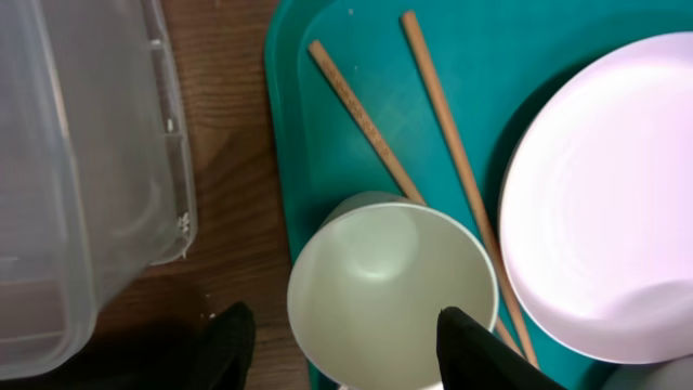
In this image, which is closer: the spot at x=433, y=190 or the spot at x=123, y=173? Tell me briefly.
The spot at x=123, y=173 is closer to the camera.
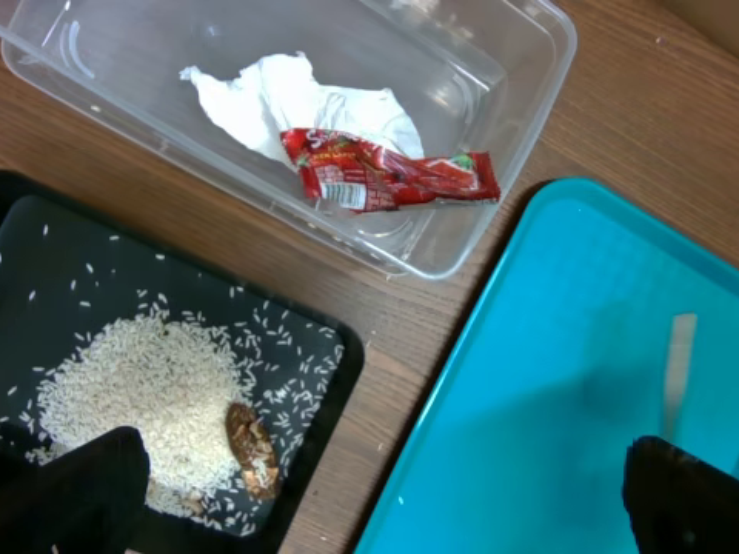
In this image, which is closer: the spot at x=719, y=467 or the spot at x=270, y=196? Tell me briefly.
The spot at x=270, y=196 is closer to the camera.
